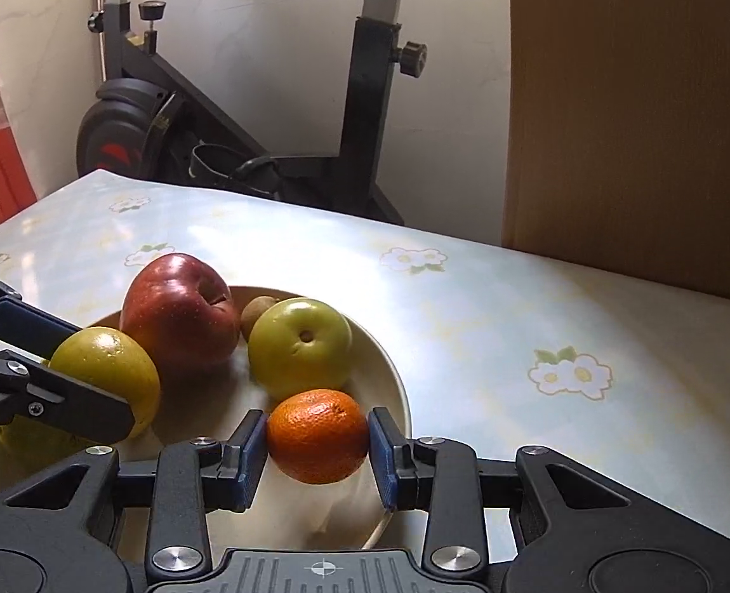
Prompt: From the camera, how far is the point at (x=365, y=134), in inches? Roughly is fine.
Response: The camera is 28 inches from the point at (x=365, y=134).

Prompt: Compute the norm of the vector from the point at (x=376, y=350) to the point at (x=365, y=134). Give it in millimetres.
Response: About 572 millimetres.

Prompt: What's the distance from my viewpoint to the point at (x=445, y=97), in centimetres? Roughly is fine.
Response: The depth is 90 centimetres.

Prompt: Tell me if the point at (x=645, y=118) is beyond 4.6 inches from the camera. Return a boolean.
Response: true

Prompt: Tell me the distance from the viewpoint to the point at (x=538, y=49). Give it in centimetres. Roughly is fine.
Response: Its depth is about 27 centimetres.

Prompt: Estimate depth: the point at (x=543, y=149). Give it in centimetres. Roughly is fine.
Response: 31 centimetres.

